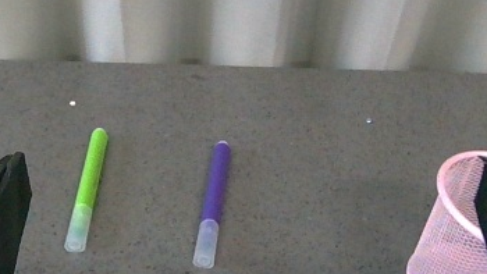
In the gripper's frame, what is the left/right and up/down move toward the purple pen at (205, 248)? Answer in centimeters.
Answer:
0.3 cm left / 26.5 cm down.
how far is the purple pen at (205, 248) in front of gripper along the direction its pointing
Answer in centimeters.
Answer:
21.5 cm.
